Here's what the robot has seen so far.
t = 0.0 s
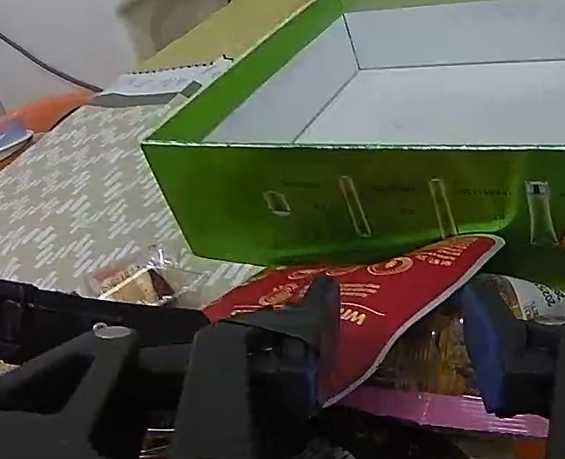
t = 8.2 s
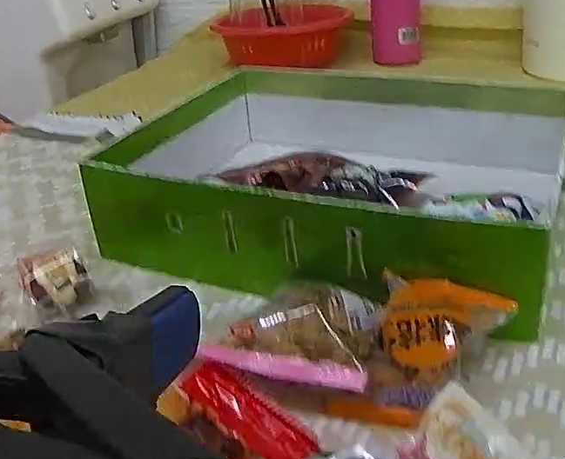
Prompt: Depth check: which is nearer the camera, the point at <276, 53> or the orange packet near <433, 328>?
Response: Of the point at <276, 53> and the orange packet near <433, 328>, the lower depth value goes to the orange packet near <433, 328>.

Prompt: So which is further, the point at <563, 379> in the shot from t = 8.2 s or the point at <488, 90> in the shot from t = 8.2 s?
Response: Of the two, the point at <563, 379> in the shot from t = 8.2 s and the point at <488, 90> in the shot from t = 8.2 s, the farther is the point at <488, 90> in the shot from t = 8.2 s.

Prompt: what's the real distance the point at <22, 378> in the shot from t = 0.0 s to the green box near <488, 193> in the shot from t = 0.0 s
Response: The estimated distance from the green box near <488, 193> in the shot from t = 0.0 s to the point at <22, 378> in the shot from t = 0.0 s is 17.5 cm.

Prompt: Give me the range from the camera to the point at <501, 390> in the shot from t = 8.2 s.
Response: The point at <501, 390> in the shot from t = 8.2 s is at a depth of 28.2 cm.

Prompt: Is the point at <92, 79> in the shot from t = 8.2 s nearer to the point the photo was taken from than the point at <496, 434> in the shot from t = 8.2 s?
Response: No.

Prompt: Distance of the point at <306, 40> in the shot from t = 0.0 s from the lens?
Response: The camera depth at the point at <306, 40> in the shot from t = 0.0 s is 41.0 cm.

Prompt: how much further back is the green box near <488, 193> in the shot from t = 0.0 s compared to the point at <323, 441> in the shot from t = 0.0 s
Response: Seen from the camera, the green box near <488, 193> in the shot from t = 0.0 s lies further off than the point at <323, 441> in the shot from t = 0.0 s by about 3.0 cm.

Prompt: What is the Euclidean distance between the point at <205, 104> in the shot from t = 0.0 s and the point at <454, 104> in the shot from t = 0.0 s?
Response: The real-world distance between the point at <205, 104> in the shot from t = 0.0 s and the point at <454, 104> in the shot from t = 0.0 s is approximately 15.0 cm.

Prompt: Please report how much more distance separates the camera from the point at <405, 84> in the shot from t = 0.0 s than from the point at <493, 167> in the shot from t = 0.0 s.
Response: The point at <405, 84> in the shot from t = 0.0 s is more remote from the camera than the point at <493, 167> in the shot from t = 0.0 s by 21.5 cm.

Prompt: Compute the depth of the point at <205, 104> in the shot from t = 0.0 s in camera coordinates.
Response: From where the picture was taken, the point at <205, 104> in the shot from t = 0.0 s is about 34.0 cm away.

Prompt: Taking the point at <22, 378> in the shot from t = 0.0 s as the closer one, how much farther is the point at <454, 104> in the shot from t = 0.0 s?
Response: From the viewpoint, the point at <454, 104> in the shot from t = 0.0 s is farther than the point at <22, 378> in the shot from t = 0.0 s by approximately 29.6 cm.

